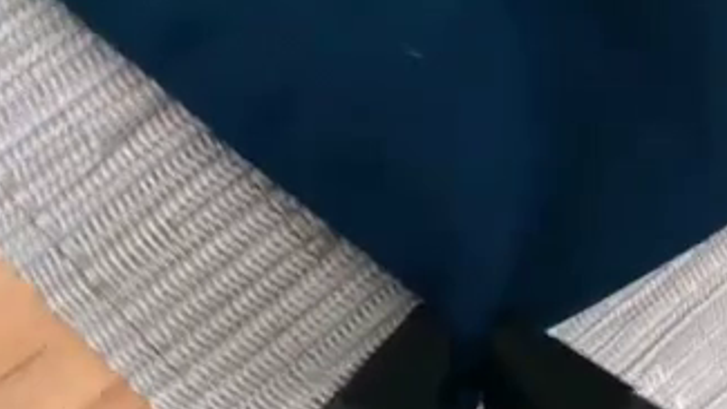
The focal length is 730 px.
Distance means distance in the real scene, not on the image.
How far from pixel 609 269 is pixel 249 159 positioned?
0.057m

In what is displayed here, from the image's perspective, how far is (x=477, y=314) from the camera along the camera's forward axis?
4.17 inches

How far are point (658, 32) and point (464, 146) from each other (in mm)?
35

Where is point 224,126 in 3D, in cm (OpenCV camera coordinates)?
(-1.8, -1.0, 9.4)

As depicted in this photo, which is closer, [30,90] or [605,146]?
[30,90]

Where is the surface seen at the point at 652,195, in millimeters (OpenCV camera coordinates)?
(45, -1, 110)

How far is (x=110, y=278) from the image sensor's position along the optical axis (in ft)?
0.303

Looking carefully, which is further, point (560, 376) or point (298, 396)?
point (298, 396)

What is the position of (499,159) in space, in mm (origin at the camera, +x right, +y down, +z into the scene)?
(20, -6, 104)

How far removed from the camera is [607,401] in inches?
2.79

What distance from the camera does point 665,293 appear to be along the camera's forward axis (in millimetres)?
113

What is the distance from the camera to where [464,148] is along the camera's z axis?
102 mm

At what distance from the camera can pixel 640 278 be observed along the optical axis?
0.112 m

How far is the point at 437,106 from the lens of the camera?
0.329 feet

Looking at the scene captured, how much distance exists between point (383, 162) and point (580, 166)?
0.101 ft

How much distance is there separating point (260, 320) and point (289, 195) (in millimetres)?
17

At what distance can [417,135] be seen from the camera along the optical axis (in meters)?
0.100

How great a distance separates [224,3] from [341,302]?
43mm

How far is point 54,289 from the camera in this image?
0.297ft

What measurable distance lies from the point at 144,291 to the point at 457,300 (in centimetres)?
4.3
